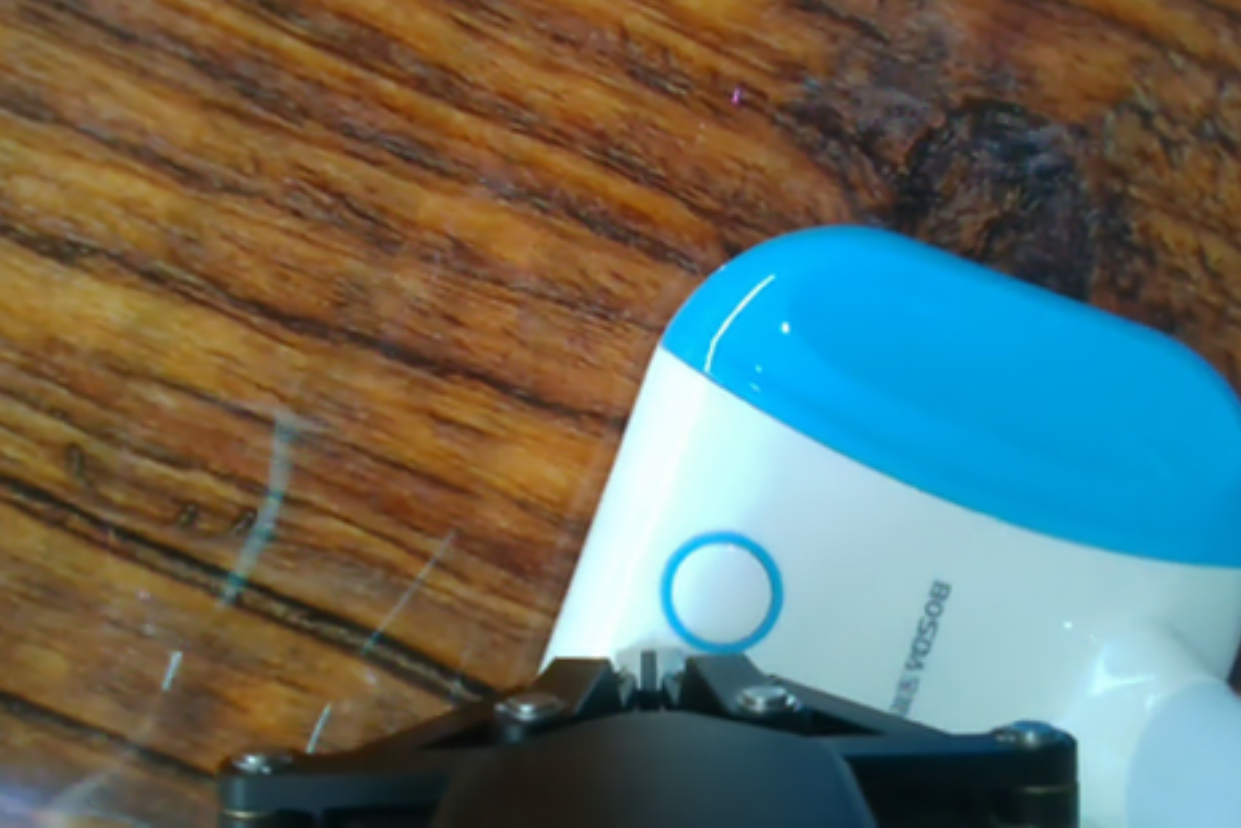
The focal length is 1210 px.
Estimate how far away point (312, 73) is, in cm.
26.9
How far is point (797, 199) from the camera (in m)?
0.288
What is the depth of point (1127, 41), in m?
0.298
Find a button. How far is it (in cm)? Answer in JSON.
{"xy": [722, 572], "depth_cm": 26.0}
